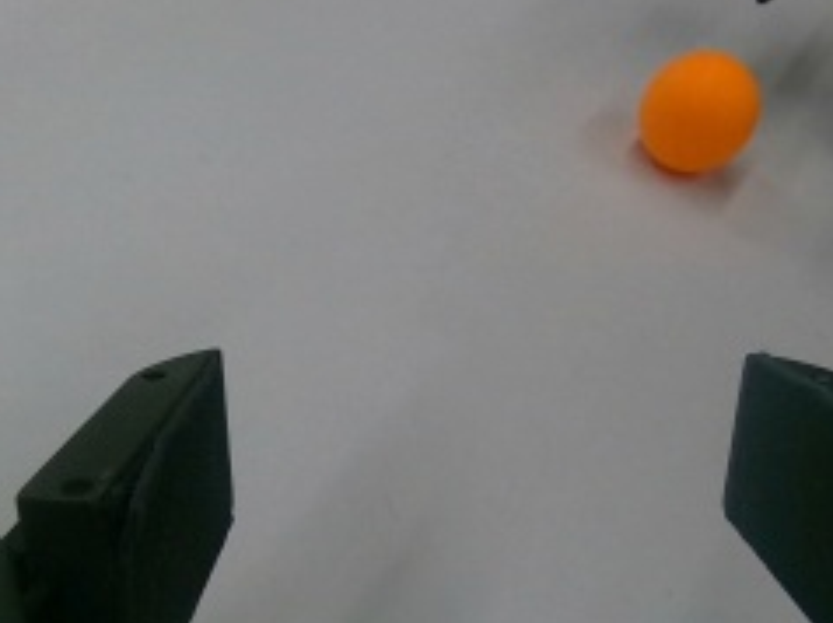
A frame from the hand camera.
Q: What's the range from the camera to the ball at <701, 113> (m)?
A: 0.253 m
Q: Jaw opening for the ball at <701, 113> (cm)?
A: 3.9 cm
